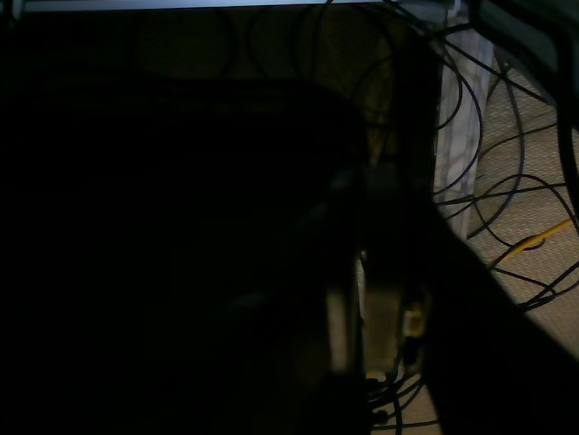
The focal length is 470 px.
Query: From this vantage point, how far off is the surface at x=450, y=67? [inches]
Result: 20.3
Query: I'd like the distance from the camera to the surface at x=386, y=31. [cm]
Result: 56.1
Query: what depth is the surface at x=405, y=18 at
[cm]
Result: 50.6
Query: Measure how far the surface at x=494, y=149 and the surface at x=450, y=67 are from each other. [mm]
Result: 160
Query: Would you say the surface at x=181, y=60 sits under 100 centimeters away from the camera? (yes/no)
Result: Yes.
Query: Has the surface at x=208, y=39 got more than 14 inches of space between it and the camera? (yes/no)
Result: Yes.
